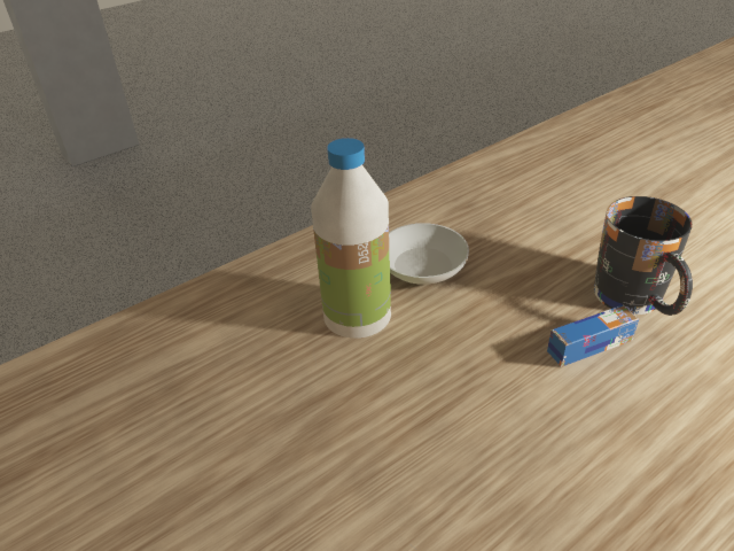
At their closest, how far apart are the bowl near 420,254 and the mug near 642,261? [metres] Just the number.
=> 0.13
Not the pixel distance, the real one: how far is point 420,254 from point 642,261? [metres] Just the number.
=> 0.23
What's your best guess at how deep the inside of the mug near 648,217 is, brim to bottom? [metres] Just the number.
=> 0.09
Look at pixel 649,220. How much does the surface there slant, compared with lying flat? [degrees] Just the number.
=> 88
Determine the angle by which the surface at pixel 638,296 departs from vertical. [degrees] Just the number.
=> 4
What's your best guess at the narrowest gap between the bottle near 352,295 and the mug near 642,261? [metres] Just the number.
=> 0.20
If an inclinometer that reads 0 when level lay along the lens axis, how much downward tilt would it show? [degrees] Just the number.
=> 39
